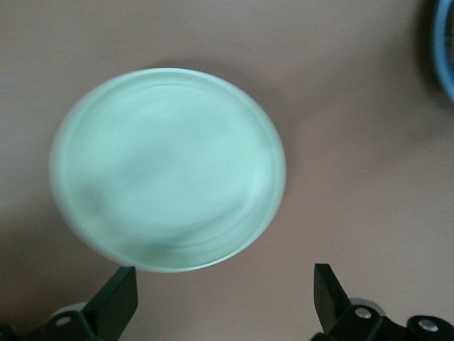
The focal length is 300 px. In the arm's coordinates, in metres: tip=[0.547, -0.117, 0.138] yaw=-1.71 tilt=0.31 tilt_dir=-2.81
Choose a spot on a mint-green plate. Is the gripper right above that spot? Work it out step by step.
Mint-green plate: at (166, 167)
Where the gripper would land: (214, 172)
Offset right in the picture ≈ -0.045 m
Offset up in the picture ≈ 0.010 m
Picture right, in the arm's axes = (cos(yaw), sin(yaw)) = (cos(-1.71), sin(-1.71)) = (-0.139, -0.990)
Picture up, in the arm's axes = (-sin(yaw), cos(yaw)) = (0.990, -0.139)
Move = offset right × picture right + offset up × picture up = -0.045 × (-0.139, -0.990) + 0.010 × (0.990, -0.139) = (0.016, 0.043) m
Target = tip + move = (0.547, -0.117) + (0.016, 0.043) = (0.563, -0.074) m
Length of the move = √(0.016² + 0.043²) = 0.046 m
Lined up (within 0.02 m)? 0.046 ≥ 0.02, so no
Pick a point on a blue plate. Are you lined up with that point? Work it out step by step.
Blue plate: at (449, 85)
Where the gripper would land: (214, 172)
Offset right in the picture ≈ 0.230 m
Offset up in the picture ≈ 0.078 m
Picture right, in the arm's axes = (cos(yaw), sin(yaw)) = (cos(-1.71), sin(-1.71)) = (-0.139, -0.990)
Picture up, in the arm's axes = (-sin(yaw), cos(yaw)) = (0.990, -0.139)
Move = offset right × picture right + offset up × picture up = 0.230 × (-0.139, -0.990) + 0.078 × (0.990, -0.139) = (0.045, -0.239) m
Target = tip + move = (0.547, -0.117) + (0.045, -0.239) = (0.592, -0.356) m
Length of the move = √(0.045² + (-0.239)²) = 0.243 m
Lined up (within 0.02 m)? 0.243 ≥ 0.02, so no
